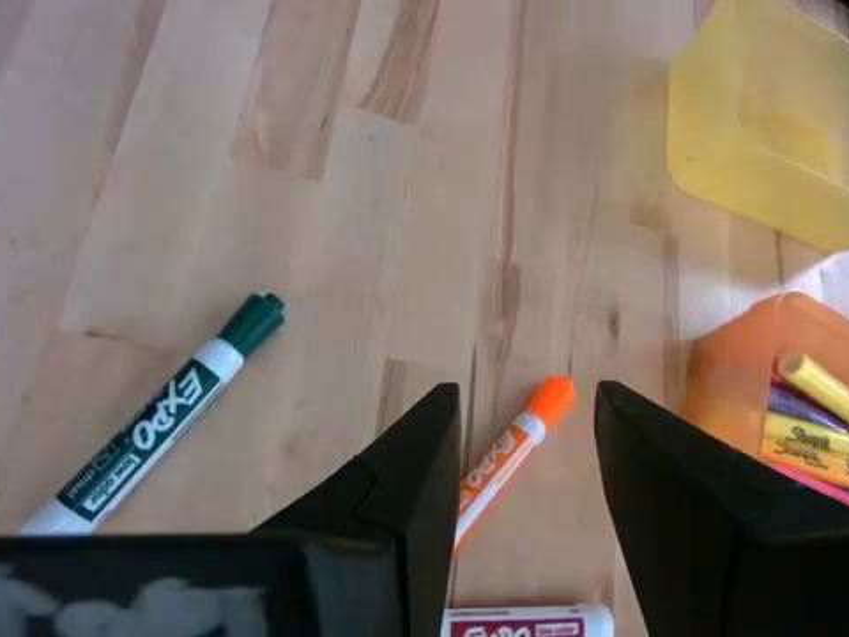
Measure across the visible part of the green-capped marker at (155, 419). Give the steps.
Physical span ≈ 1.7 cm
Opposite edges: (143, 408), (176, 440)
Span in the image = √((176 - 143)² + (440 - 408)²) = 46 px
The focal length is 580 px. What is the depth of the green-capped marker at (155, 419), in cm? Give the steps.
Distance = focal length × physical span / span in the image = 580 × 1.7 / 46 = 21.4 cm
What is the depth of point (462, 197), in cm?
31.0
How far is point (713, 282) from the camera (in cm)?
37.1
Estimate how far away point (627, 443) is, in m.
0.095
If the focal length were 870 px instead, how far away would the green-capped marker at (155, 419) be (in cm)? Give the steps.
Distance = focal length × physical span / span in the image = 870 × 1.7 / 46 = 32.2 cm
